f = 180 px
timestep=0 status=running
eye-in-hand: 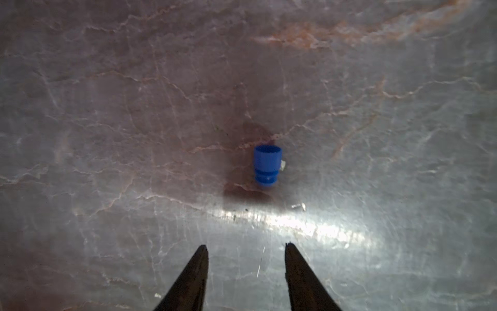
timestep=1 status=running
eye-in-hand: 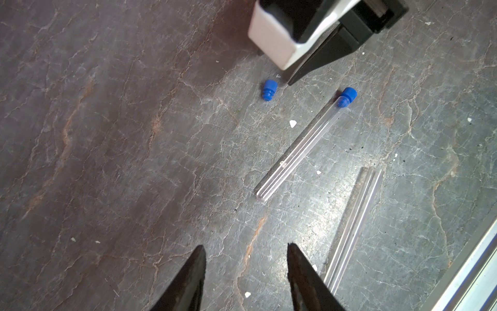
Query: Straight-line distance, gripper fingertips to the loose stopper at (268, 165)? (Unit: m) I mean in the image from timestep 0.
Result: 0.047 m
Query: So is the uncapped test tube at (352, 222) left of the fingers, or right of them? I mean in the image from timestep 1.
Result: right
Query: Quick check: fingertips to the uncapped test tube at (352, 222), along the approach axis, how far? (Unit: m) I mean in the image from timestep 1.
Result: 0.085 m
